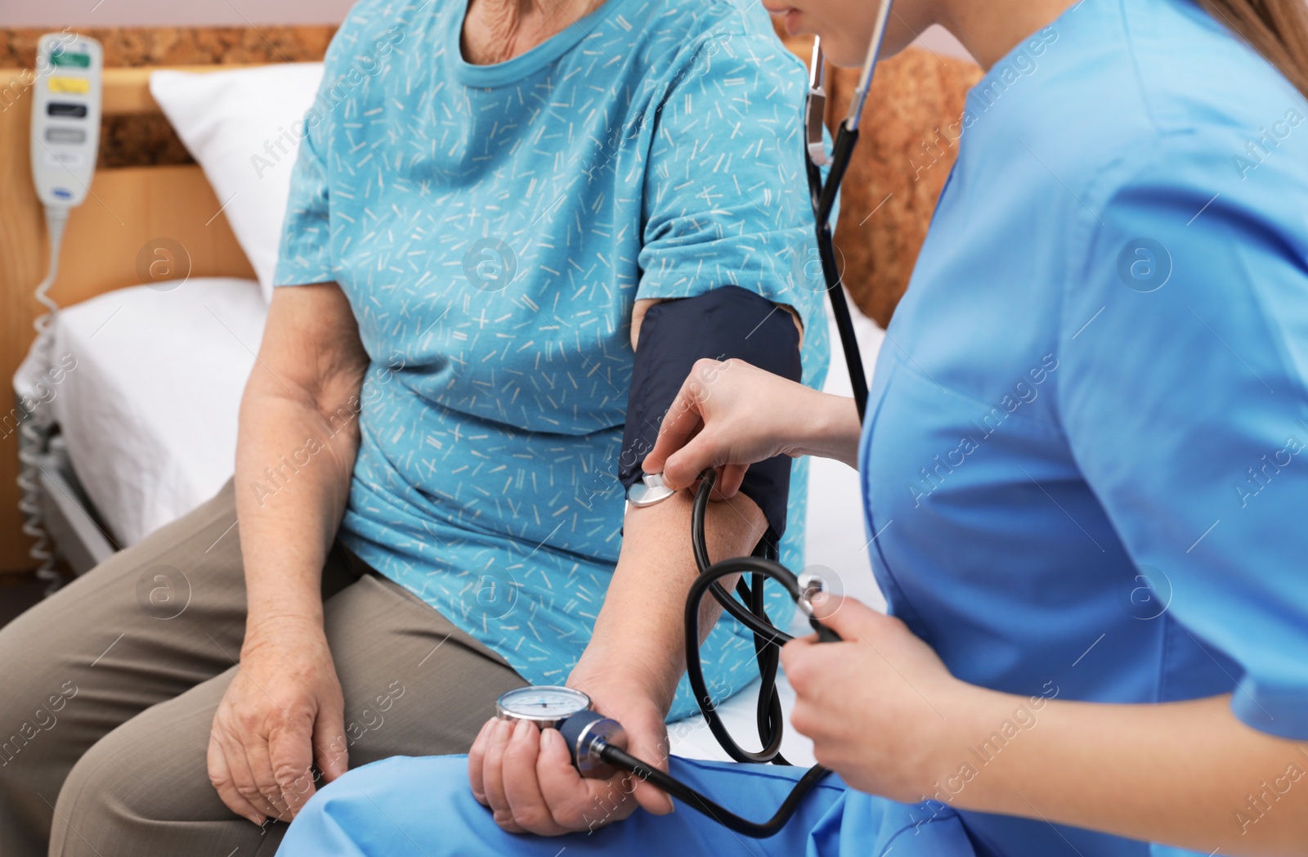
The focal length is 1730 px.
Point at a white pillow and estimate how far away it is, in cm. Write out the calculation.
Location: (245, 144)
Opposite edges: (229, 71), (271, 298)
Apparent span = sqrt((271 - 229)**2 + (298 - 71)**2) = 231 px
Physical span ~ 24.6 cm
Depth = focal length * physical span / apparent span = 1730 * 24.6 / 231 = 184.2 cm
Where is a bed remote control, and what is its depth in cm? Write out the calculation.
Location: (65, 118)
Opposite edges: (60, 207), (69, 33)
Apparent span = sqrt((69 - 60)**2 + (207 - 33)**2) = 174 px
Physical span ~ 17.8 cm
Depth = focal length * physical span / apparent span = 1730 * 17.8 / 174 = 177.0 cm
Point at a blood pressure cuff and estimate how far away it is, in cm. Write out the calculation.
Location: (714, 340)
Opposite edges: (701, 296), (764, 536)
Apparent span = sqrt((764 - 701)**2 + (536 - 296)**2) = 248 px
Physical span ~ 16.1 cm
Depth = focal length * physical span / apparent span = 1730 * 16.1 / 248 = 112.3 cm
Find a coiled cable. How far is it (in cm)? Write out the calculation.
Location: (39, 419)
Opposite edges: (47, 594), (50, 207)
Apparent span = sqrt((50 - 47)**2 + (594 - 207)**2) = 387 px
Physical span ~ 40.8 cm
Depth = focal length * physical span / apparent span = 1730 * 40.8 / 387 = 182.4 cm
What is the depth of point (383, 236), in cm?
128.0
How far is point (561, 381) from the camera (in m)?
1.191
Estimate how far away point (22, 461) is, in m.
1.827
